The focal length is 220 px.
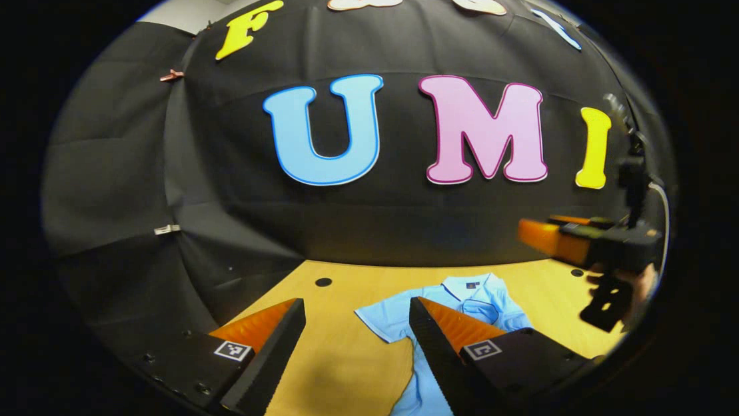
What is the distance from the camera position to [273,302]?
0.530 meters

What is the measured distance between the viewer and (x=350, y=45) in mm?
424

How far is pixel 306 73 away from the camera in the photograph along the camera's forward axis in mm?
465

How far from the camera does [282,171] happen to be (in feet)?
1.937

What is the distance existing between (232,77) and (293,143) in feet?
1.273

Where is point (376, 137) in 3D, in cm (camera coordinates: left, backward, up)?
(-2.0, -51.3, 20.1)

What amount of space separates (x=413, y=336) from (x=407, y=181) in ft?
1.412

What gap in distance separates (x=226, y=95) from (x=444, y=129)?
69.5 centimetres

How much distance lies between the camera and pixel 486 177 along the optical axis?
499 mm

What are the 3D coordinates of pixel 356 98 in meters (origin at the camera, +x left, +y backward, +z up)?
(0.030, -0.477, 0.316)

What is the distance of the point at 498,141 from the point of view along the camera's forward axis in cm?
45.9

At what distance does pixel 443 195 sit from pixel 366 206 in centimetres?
21.6

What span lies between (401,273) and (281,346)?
62.6 centimetres

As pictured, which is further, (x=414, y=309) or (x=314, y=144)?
(x=314, y=144)

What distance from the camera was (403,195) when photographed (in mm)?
569

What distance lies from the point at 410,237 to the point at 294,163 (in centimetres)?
41.9

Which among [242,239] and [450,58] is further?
[242,239]

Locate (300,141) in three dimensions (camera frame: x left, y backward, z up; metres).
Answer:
(0.187, -0.538, 0.209)

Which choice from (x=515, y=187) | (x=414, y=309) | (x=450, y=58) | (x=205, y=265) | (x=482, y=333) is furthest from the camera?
(x=205, y=265)

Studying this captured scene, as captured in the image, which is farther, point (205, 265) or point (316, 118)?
point (205, 265)

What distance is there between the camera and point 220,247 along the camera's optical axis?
0.642 m

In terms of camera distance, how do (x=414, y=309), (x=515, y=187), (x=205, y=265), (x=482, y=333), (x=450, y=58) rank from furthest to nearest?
(x=205, y=265) > (x=515, y=187) > (x=450, y=58) > (x=414, y=309) > (x=482, y=333)

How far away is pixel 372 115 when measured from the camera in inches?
19.31
